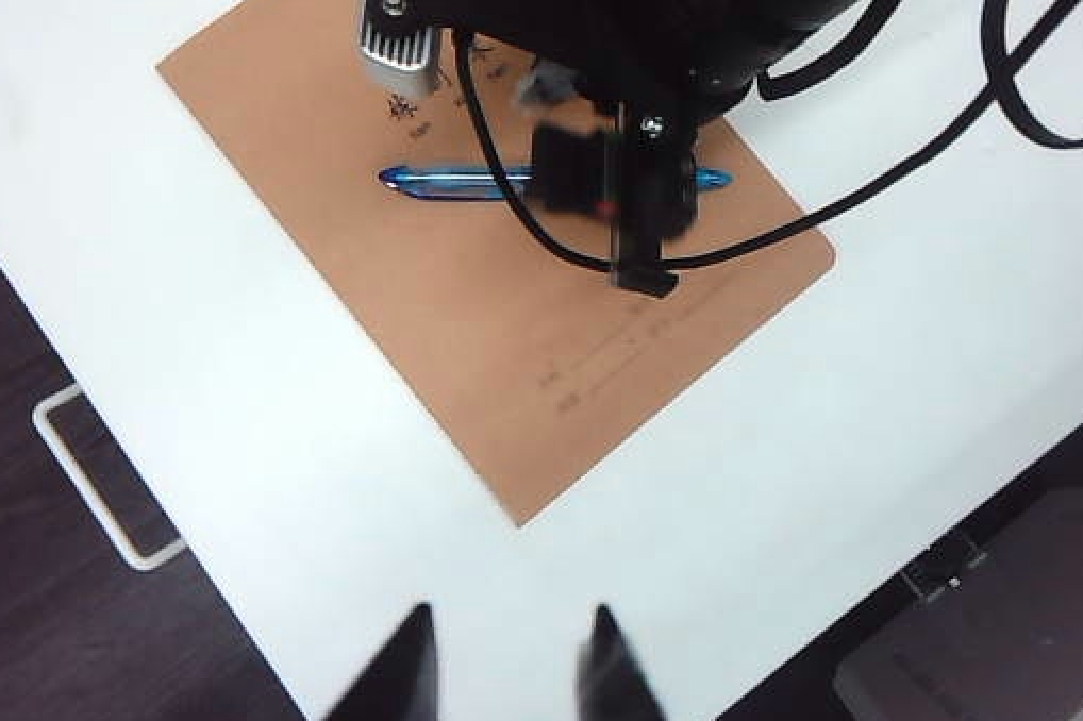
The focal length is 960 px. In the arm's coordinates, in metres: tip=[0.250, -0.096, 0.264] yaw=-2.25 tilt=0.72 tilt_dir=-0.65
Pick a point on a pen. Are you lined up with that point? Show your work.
Pen: at (439, 179)
Spot straight below the gripper: (594, 503)
Offset right in the image: about -0.069 m
Offset up in the image: about 0.133 m
Image right, in the arm's axes = (cos(yaw), sin(yaw)) = (cos(-2.25), sin(-2.25)) = (-0.628, -0.778)
Image up, in the arm's axes = (-sin(yaw), cos(yaw)) = (0.778, -0.628)
Move = offset right * image right + offset up * image up = -0.069 * (-0.628, -0.778) + 0.133 * (0.778, -0.628) = (0.147, -0.030) m
Target = tip + move = (0.250, -0.096) + (0.147, -0.030) = (0.397, -0.126) m
Distance to move = sqrt(0.147^2 + (-0.030)^2) = 0.150 m
Lined up (within 0.02 m)? 0.150 >= 0.02, so no
